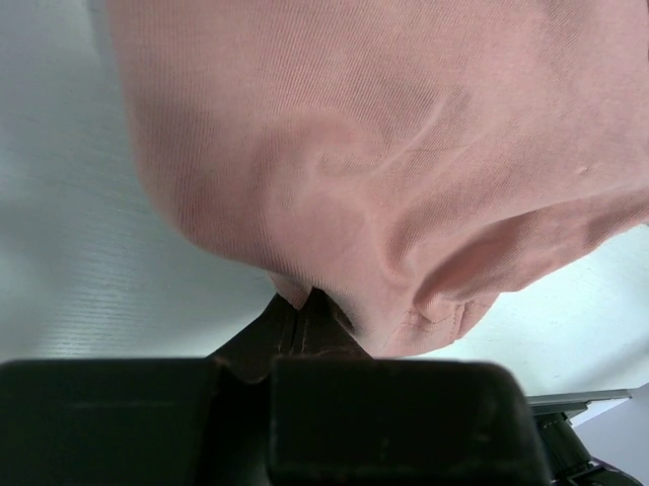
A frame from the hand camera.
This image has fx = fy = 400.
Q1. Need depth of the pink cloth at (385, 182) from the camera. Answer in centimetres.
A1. Its depth is about 11.6 centimetres.

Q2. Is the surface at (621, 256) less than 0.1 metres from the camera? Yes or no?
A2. no

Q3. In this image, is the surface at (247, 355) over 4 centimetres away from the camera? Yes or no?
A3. yes

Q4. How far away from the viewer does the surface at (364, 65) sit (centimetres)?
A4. That's 8.7 centimetres.

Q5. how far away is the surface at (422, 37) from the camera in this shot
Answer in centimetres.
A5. The depth is 8.7 centimetres.

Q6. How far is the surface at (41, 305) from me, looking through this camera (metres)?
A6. About 0.115 metres.

